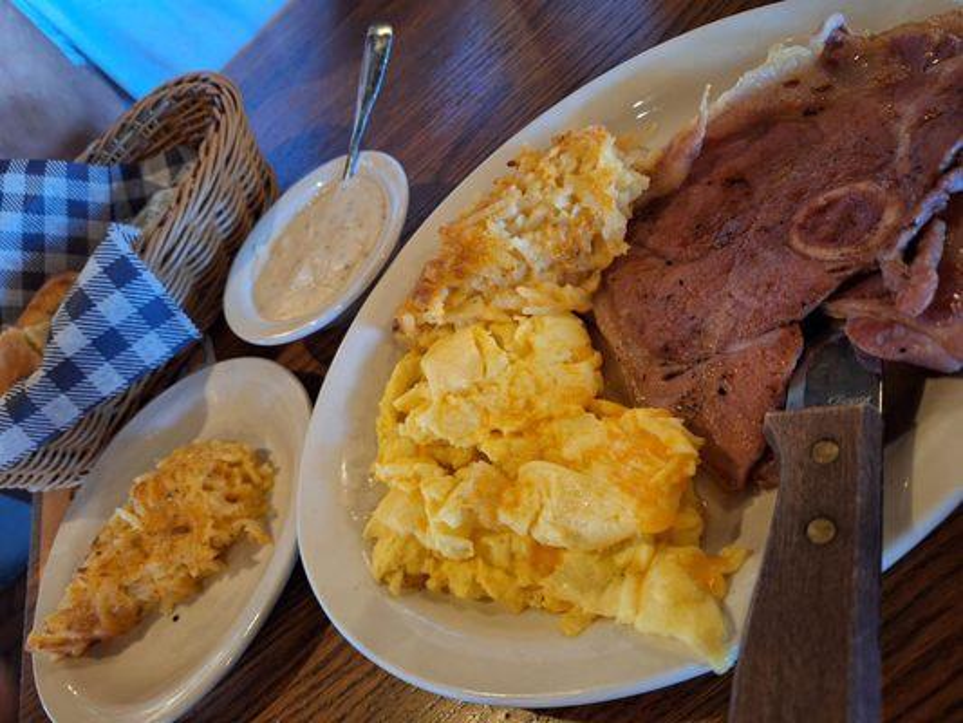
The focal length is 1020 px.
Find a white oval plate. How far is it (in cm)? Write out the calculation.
Pixel: (273, 228)
Opposite edges: (233, 331), (398, 163)
Span in the image = √((398 − 233)² + (331 − 163)²) = 235 px
True span ≈ 11.4 cm
Depth = focal length × true span / span in the image = 1020 × 11.4 / 235 = 49.5 cm
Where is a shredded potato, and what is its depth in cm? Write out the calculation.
Pixel: (530, 239)
Opposite edges: (403, 338), (629, 159)
Span in the image = √((629 − 403)² + (338 − 159)²) = 288 px
True span ≈ 11.8 cm
Depth = focal length × true span / span in the image = 1020 × 11.8 / 288 = 41.8 cm
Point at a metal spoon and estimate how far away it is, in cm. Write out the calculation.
Pixel: (367, 89)
Opposite edges: (345, 179), (383, 24)
Span in the image = √((383 − 345)² + (179 − 24)²) = 160 px
True span ≈ 8.4 cm
Depth = focal length × true span / span in the image = 1020 × 8.4 / 160 = 53.5 cm
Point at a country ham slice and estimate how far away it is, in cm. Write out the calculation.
Pixel: (785, 221)
Opposite edges: (644, 402), (954, 11)
Span in the image = √((954 − 644)² + (402 − 11)²) = 499 px
True span ≈ 18.3 cm
Depth = focal length × true span / span in the image = 1020 × 18.3 / 499 = 37.4 cm
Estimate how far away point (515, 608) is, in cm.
36.7
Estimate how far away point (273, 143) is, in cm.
62.0
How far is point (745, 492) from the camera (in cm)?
35.9
